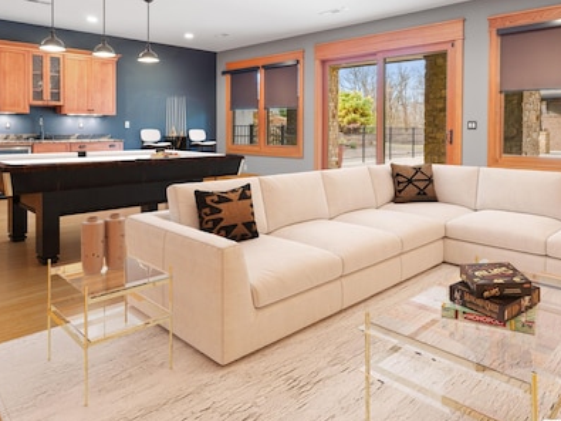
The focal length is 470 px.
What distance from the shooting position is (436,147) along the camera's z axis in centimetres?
808

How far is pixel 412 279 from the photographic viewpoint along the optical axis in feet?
11.8

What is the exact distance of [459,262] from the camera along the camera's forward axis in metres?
3.91

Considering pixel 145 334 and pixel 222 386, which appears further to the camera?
pixel 145 334

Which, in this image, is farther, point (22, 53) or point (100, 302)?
point (22, 53)

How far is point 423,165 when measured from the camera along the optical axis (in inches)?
183

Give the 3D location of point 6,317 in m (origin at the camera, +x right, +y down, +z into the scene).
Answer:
(-1.69, 0.66, 2.85)

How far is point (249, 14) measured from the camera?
6.90 m

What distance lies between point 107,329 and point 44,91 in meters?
6.50

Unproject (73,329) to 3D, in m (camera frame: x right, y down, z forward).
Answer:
(-0.95, 0.54, 2.13)

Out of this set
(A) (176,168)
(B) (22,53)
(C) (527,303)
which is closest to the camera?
(C) (527,303)

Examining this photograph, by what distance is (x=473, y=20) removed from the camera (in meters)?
6.14

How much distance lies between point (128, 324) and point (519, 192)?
11.2 ft

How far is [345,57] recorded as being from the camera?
7.71 m

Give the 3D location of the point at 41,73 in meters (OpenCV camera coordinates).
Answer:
(-3.98, -2.29, 7.52)

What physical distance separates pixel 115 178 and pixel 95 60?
4739mm

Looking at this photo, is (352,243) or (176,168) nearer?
(352,243)

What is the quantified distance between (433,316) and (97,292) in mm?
1513

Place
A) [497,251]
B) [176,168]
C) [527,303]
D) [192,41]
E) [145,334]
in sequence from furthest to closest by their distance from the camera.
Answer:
[192,41] → [176,168] → [497,251] → [145,334] → [527,303]

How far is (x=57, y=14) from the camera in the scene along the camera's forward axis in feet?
22.5

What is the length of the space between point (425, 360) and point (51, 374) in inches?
71.2

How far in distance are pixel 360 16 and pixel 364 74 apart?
1093 millimetres

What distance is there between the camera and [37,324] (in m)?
2.77
